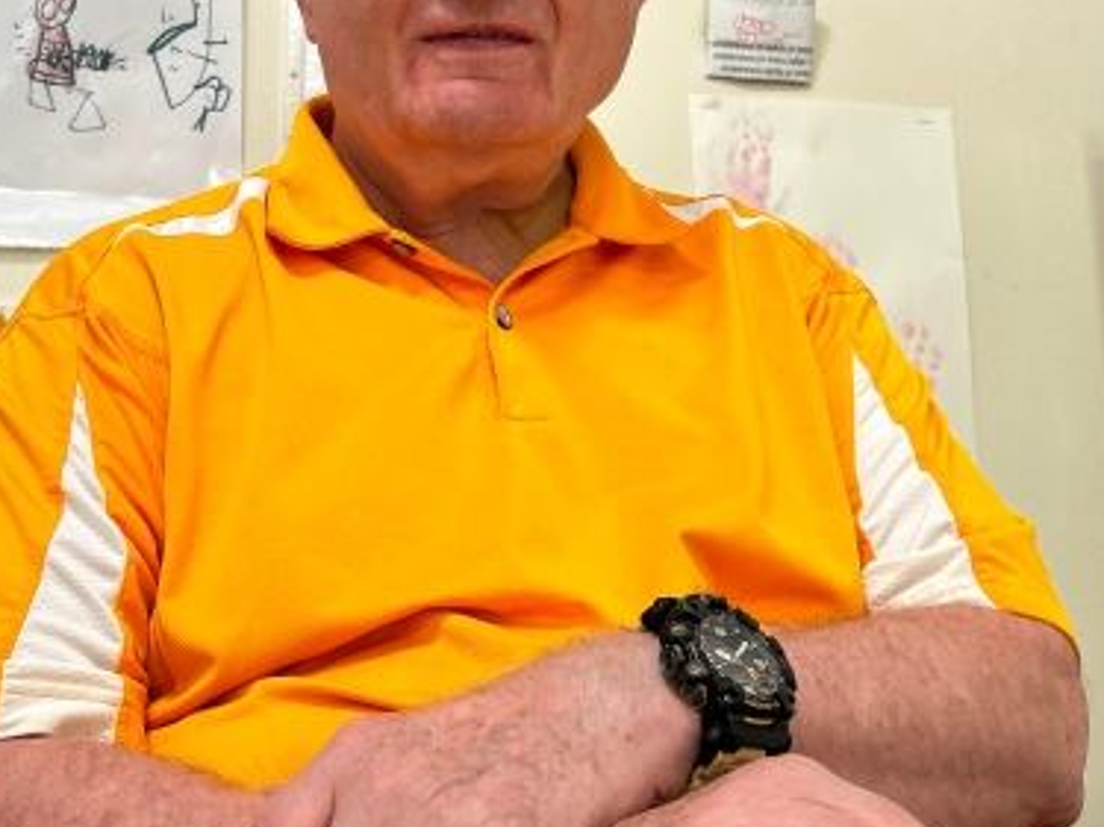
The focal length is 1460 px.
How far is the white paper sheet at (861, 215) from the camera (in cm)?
139.7
